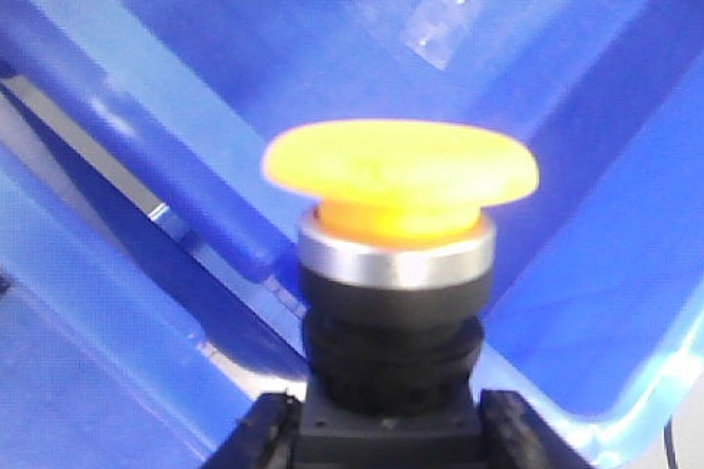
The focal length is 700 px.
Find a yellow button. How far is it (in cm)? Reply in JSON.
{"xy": [395, 182], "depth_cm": 9.2}
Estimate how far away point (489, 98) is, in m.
0.409
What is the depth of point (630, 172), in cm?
37.7
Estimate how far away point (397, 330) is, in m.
0.102
